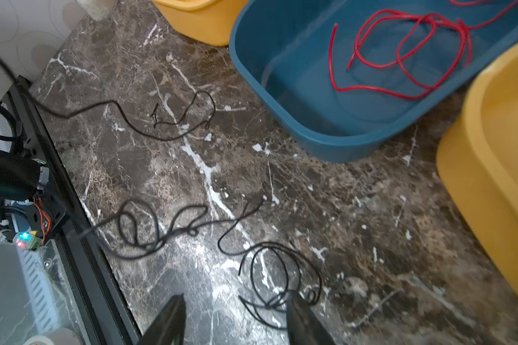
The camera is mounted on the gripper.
After flipping this image so top swaps with bottom, is the blue tray at [340, 125] on the left or right? right
Which side of the frame should the arm head for if it wants to avoid the tape roll at [59, 342]: right or left? right
Say the tape roll at [59, 342] is blown leftward. Does it drift toward the middle or the edge of the image? the edge
